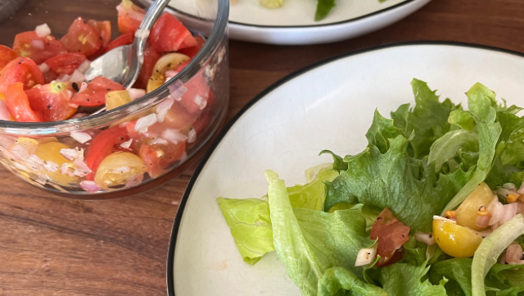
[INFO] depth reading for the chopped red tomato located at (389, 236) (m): 0.247
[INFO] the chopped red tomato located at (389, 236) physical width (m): 0.017
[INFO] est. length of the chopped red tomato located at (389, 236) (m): 0.024
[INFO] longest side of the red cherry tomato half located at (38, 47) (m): 0.032
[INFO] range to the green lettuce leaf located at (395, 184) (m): 0.255
